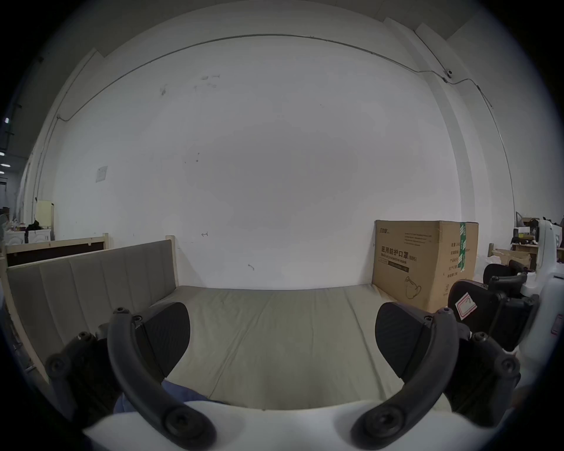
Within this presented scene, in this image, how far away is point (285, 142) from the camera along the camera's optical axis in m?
1.124

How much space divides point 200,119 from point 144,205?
2.775 feet

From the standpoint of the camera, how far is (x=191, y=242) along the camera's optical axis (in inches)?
43.94

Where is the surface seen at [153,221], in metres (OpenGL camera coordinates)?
(-1.044, 0.038, -1.095)

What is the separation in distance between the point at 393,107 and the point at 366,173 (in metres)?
0.880

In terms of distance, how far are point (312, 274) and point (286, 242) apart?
29.7 cm

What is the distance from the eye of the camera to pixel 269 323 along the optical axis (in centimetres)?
69.5

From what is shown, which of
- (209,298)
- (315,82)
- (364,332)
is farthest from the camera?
(315,82)

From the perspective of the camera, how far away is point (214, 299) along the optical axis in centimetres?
92.7

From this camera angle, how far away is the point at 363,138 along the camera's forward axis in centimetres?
113.6

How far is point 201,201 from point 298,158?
0.756 meters

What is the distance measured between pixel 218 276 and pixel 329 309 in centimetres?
79.1

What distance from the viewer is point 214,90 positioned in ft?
3.548

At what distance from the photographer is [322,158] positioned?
1138 millimetres

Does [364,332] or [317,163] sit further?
[317,163]

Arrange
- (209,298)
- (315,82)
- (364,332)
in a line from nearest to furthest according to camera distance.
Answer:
(364,332), (209,298), (315,82)

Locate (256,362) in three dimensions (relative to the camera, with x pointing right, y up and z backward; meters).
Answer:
(-0.088, -0.461, -0.440)

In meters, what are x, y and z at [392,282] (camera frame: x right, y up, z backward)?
(0.729, -0.373, -0.910)

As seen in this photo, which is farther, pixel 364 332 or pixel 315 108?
pixel 315 108

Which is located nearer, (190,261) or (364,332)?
(364,332)

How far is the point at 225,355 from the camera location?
45.9 cm

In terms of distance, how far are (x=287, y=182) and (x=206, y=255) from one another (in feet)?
2.576

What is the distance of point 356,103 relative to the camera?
3.661 ft
